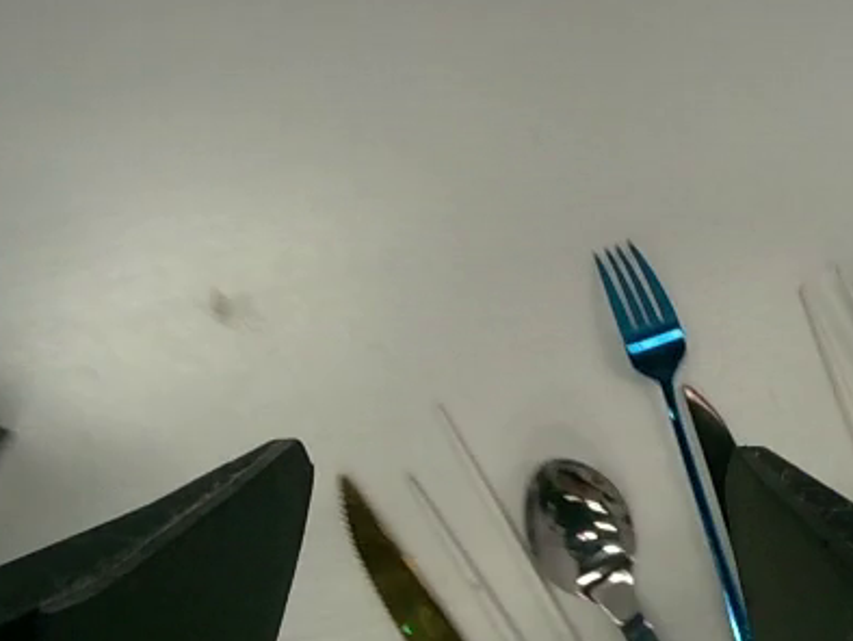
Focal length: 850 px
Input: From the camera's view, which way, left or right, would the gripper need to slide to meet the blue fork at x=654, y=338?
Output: right
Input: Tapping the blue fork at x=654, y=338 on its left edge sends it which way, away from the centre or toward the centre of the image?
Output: away from the centre
